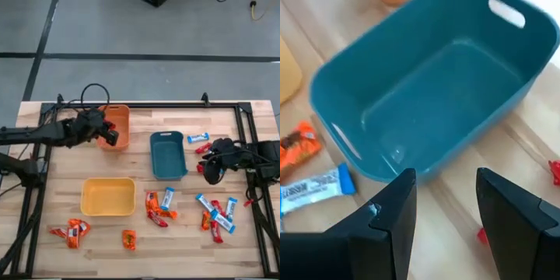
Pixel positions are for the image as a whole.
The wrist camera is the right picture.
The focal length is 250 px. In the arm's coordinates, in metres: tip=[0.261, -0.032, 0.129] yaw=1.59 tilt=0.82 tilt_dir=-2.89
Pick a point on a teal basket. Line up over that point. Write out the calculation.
Teal basket: pixel (438, 86)
Going straight down, the gripper lands at: (476, 219)
Offset right in the picture: about -0.030 m
Offset up in the picture: about 0.145 m
Picture right, in the arm's axes = (cos(yaw), sin(yaw)) = (cos(1.59), sin(1.59)) = (-0.019, 1.000)
Picture up, in the arm's axes = (-sin(yaw), cos(yaw)) = (-1.000, -0.019)
Move = offset right * picture right + offset up * picture up = -0.030 * (-0.019, 1.000) + 0.145 * (-1.000, -0.019) = (-0.144, -0.033) m
Target = tip + move = (0.261, -0.032) + (-0.144, -0.033) = (0.117, -0.065) m
Length of the move = sqrt((-0.144)^2 + (-0.033)^2) = 0.148 m
Lined up already (within 0.02 m)? 0.148 >= 0.02, so no
